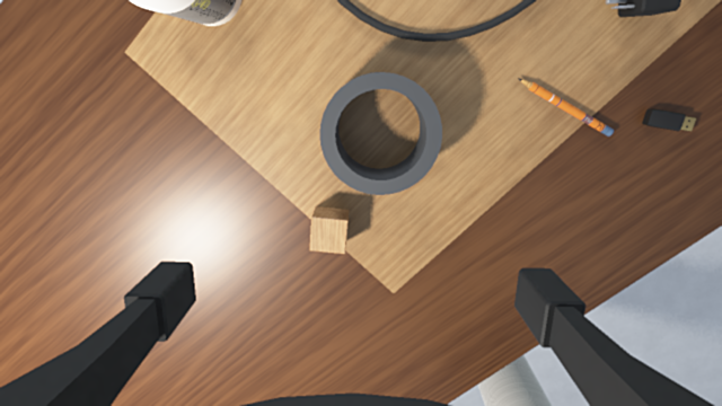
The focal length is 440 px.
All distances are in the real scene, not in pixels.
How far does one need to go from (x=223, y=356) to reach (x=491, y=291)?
0.300 meters

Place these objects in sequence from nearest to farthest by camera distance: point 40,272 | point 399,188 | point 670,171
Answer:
point 399,188, point 670,171, point 40,272

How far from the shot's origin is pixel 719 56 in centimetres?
38.9

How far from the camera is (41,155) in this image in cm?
42.3

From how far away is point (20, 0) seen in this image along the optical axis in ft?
1.256

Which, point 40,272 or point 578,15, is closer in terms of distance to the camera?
point 578,15

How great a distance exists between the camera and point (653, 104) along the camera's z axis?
1.317 feet

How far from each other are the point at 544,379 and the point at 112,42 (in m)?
1.409

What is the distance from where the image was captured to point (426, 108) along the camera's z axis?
357 millimetres

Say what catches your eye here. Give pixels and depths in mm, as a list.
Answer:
- cube (328, 230): 404 mm
- pen (568, 107): 395 mm
- plug (668, 120): 396 mm

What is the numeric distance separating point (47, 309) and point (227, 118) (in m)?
0.294

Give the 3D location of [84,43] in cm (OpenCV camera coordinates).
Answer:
(-24.8, -14.3, 39.2)

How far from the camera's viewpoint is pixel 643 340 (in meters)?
1.297

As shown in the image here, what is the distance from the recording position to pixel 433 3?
14.89 inches

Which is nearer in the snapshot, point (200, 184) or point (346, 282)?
point (200, 184)

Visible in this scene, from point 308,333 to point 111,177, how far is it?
0.837 feet

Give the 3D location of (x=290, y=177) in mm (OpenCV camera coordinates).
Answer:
(-68, -25, 424)

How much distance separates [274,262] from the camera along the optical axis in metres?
0.452
